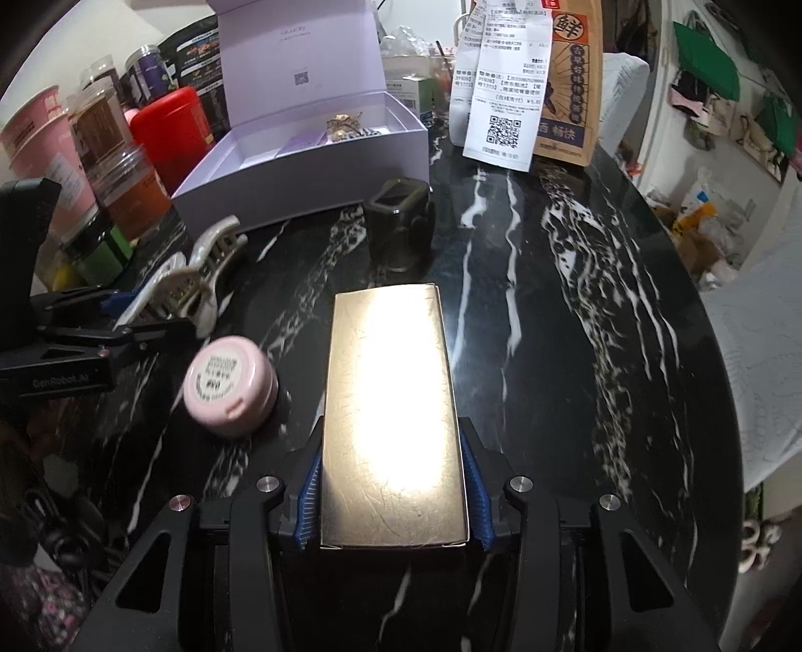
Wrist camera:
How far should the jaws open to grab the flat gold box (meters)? approximately 0.043 m
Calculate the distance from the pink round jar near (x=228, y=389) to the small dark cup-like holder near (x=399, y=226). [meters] approximately 0.121 m
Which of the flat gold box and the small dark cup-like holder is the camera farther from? the small dark cup-like holder
